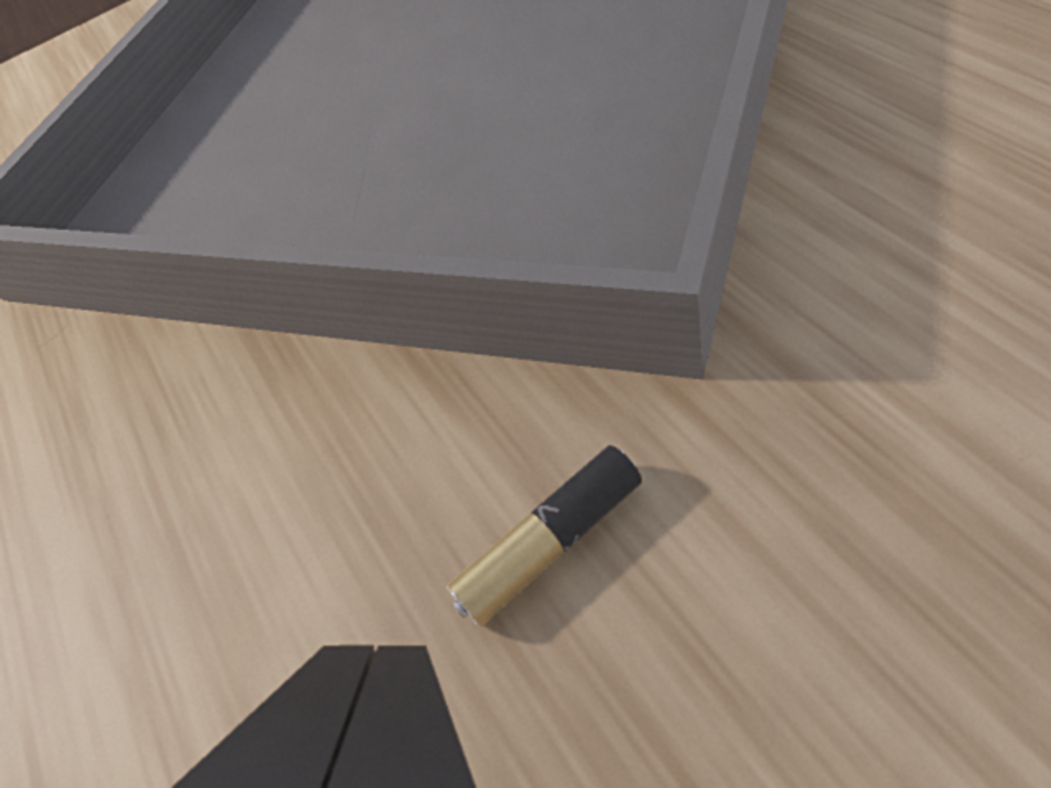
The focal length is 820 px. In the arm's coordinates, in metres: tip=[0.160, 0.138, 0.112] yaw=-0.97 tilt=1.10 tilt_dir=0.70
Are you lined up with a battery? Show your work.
Battery: at (544, 536)
Where the gripper would land, going straight down: (476, 753)
Error right in the picture ≈ 0.015 m
Error up in the picture ≈ 0.037 m
Picture right, in the arm's axes = (cos(yaw), sin(yaw)) = (cos(-0.97), sin(-0.97)) = (0.565, -0.825)
Picture up, in the arm's axes = (-sin(yaw), cos(yaw)) = (0.825, 0.565)
Move = error right · picture right + error up · picture up = 0.015 · (0.565, -0.825) + 0.037 · (0.825, 0.565) = (0.039, 0.009) m
Target = tip + move = (0.160, 0.138) + (0.039, 0.009) = (0.199, 0.147) m
Length of the move = √(0.039² + 0.009²) = 0.040 m
Lined up (within 0.02 m)? 0.040 ≥ 0.02, so no
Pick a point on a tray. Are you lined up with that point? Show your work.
Tray: at (408, 173)
Where the gripper would land, going straight down: (476, 753)
Error right in the picture ≈ -0.028 m
Error up in the picture ≈ 0.167 m
Picture right, in the arm's axes = (cos(yaw), sin(yaw)) = (cos(-0.97), sin(-0.97)) = (0.565, -0.825)
Picture up, in the arm's axes = (-sin(yaw), cos(yaw)) = (0.825, 0.565)
Move = error right · picture right + error up · picture up = -0.028 · (0.565, -0.825) + 0.167 · (0.825, 0.565) = (0.122, 0.117) m
Target = tip + move = (0.160, 0.138) + (0.122, 0.117) = (0.282, 0.255) m
Length of the move = √(0.122² + 0.117²) = 0.169 m
Lined up (within 0.02 m)? 0.169 ≥ 0.02, so no
